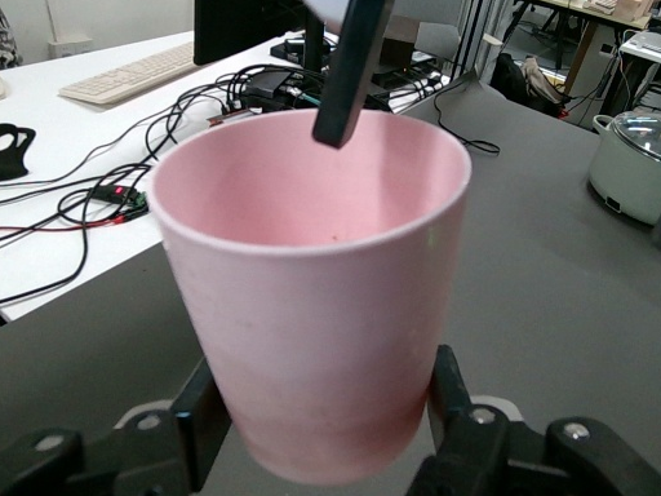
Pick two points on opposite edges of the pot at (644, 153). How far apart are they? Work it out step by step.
True span ≈ 20.6 cm
Opposite edges: (642, 221), (650, 114)
Span in the image = √((650 - 642)² + (221 - 114)²) = 107 px
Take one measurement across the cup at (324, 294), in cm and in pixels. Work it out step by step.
True span ≈ 5.8 cm
Opposite edges: (172, 268), (443, 315)
Span in the image = √((443 - 172)² + (315 - 268)²) = 275 px
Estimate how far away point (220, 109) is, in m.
1.058
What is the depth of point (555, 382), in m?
0.610
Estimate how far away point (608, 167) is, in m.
0.938
